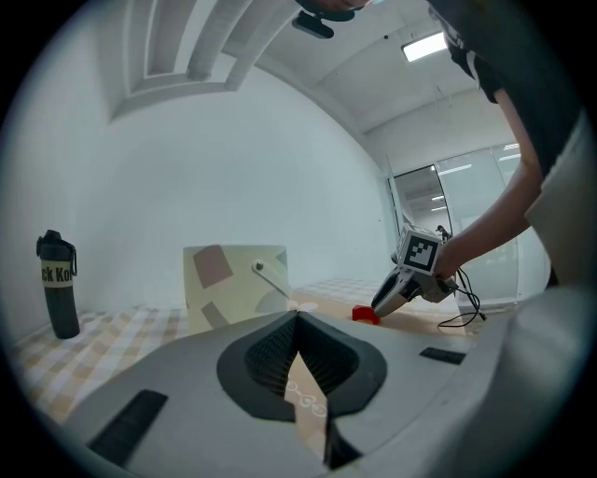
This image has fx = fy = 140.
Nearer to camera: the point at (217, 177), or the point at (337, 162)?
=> point at (217, 177)
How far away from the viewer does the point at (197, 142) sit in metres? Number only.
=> 0.437
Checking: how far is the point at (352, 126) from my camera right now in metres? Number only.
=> 2.205
